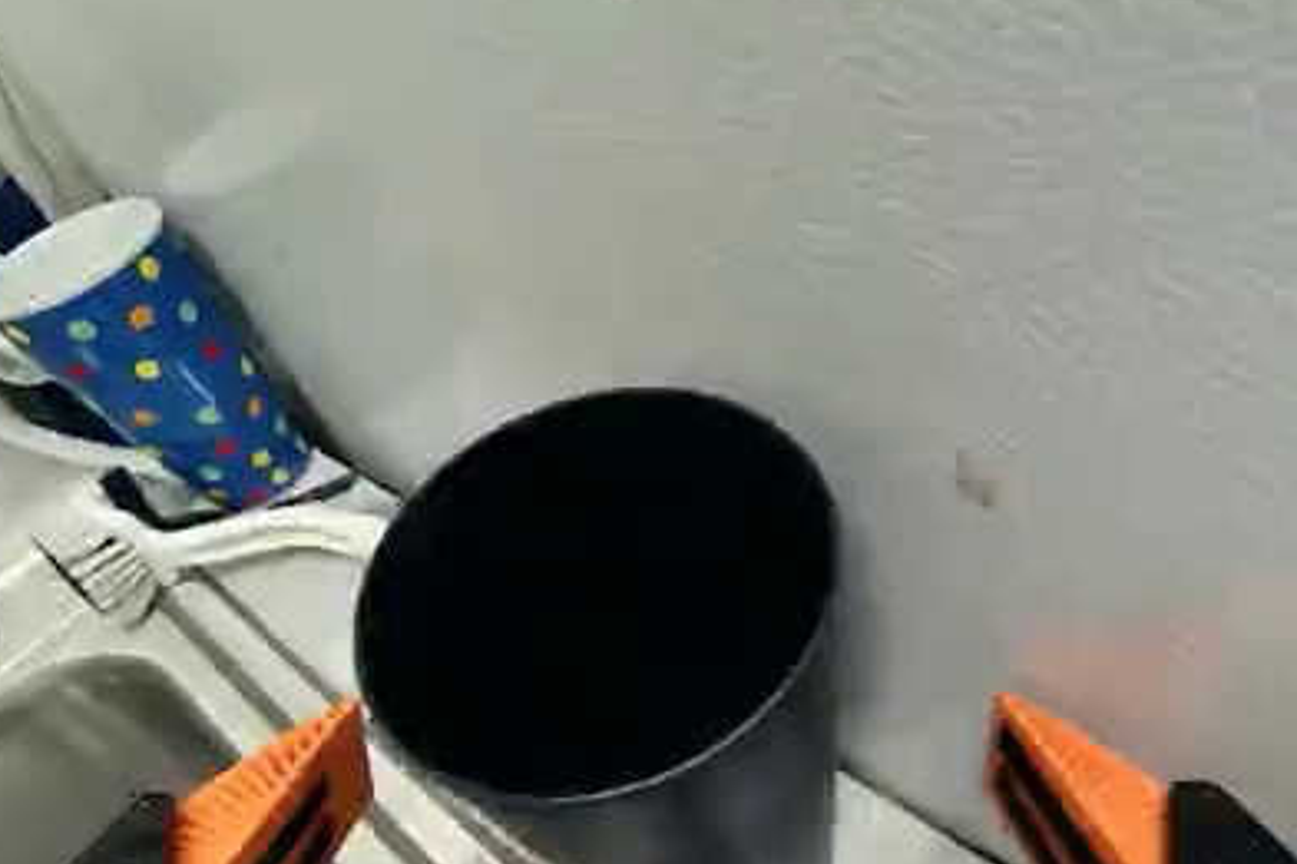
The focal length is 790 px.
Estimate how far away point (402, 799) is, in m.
0.304
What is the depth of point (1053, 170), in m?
0.094
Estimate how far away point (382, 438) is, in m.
0.391
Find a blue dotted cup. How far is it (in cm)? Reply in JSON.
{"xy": [114, 316], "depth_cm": 33.5}
